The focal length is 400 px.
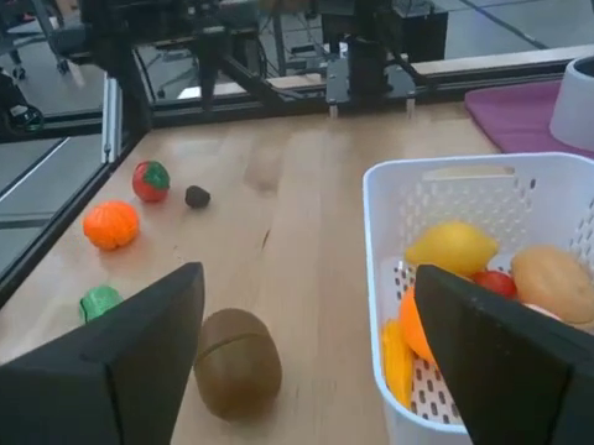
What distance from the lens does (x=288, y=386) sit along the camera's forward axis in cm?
25.6

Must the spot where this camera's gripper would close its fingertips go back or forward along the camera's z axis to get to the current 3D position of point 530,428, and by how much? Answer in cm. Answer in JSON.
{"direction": "back", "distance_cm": 3.9}

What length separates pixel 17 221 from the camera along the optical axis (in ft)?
6.24

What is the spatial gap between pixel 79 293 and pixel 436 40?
7.327 feet

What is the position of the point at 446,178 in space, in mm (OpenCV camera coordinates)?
(107, -32, 295)

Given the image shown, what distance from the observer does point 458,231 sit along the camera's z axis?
290mm

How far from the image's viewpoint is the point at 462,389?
9.3 cm

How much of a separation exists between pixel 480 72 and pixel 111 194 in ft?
1.77

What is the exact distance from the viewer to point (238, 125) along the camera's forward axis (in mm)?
598

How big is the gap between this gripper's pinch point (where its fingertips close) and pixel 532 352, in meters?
0.05

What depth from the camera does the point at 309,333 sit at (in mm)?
289

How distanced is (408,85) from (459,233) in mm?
345

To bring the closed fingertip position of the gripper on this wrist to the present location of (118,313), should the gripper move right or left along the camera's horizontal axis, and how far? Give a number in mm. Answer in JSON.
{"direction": "left", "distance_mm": 38}

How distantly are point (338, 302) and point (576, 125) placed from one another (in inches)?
12.79

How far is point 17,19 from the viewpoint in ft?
11.52

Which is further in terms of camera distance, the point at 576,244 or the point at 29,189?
the point at 29,189

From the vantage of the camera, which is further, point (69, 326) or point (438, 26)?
point (438, 26)

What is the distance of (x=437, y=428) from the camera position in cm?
14.5

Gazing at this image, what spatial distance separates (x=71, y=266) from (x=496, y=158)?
37.6 centimetres

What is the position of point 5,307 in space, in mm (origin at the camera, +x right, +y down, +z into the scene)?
(-256, 75, 339)

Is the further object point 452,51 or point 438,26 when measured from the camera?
point 452,51

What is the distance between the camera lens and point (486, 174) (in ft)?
0.97

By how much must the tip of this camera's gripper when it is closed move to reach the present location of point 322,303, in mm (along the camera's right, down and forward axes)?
(14, 44, 199)

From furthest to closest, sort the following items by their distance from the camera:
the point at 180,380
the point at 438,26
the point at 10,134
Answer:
the point at 438,26 > the point at 10,134 > the point at 180,380

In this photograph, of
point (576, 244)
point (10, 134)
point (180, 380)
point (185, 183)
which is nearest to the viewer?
point (180, 380)

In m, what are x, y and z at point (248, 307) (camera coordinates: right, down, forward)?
(-0.038, 0.066, 0.314)

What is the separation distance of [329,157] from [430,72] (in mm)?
260
